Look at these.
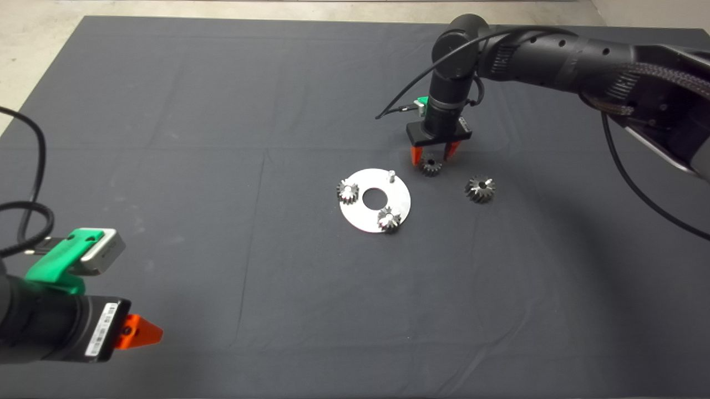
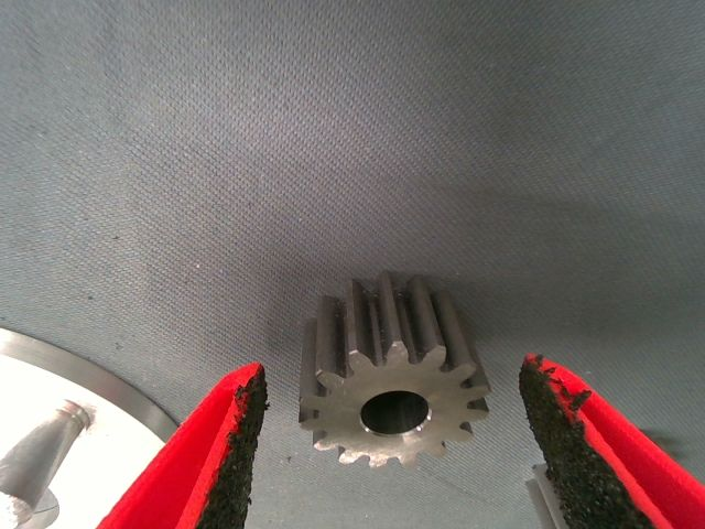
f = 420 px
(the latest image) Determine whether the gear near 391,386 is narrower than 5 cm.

Yes.

